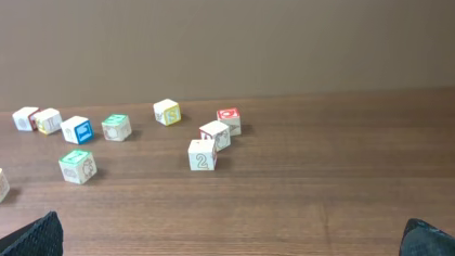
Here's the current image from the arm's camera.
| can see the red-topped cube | true |
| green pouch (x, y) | no green pouch visible |
